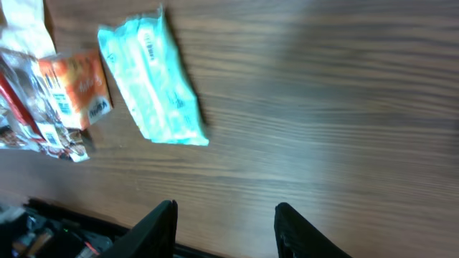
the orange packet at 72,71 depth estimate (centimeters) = 21.8
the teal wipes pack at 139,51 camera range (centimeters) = 20.7
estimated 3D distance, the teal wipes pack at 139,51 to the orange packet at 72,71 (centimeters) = 7.0
